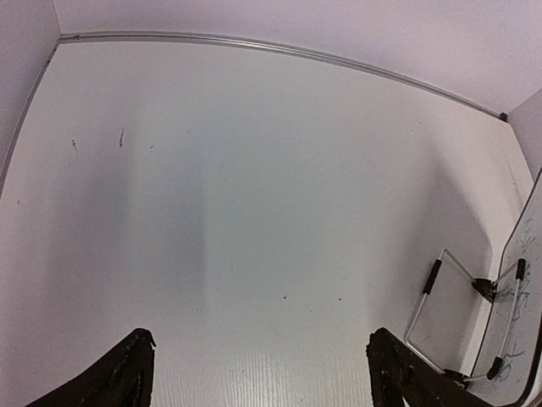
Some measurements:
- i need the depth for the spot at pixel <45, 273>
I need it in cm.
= 23.8
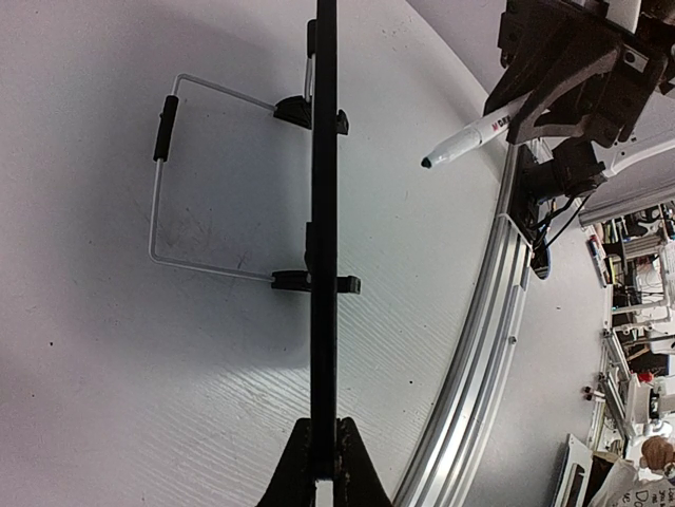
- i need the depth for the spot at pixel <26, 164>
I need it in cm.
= 19.0
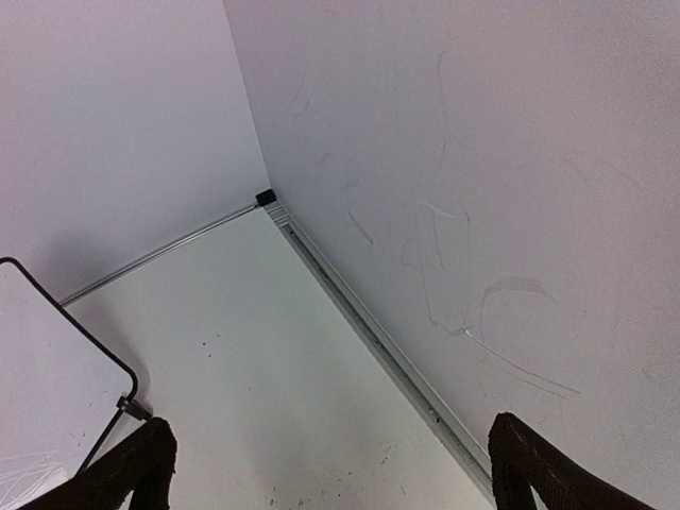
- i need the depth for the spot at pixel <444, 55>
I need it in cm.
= 16.6
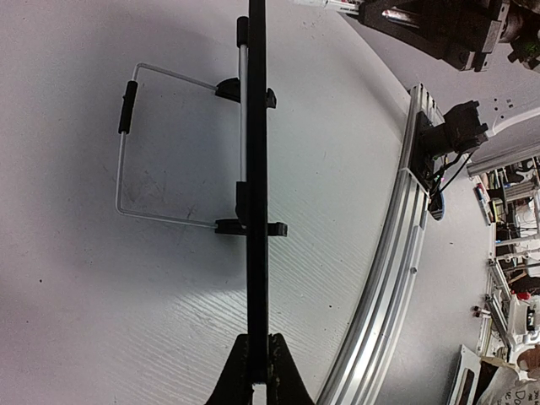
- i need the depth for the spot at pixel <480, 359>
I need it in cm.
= 53.3
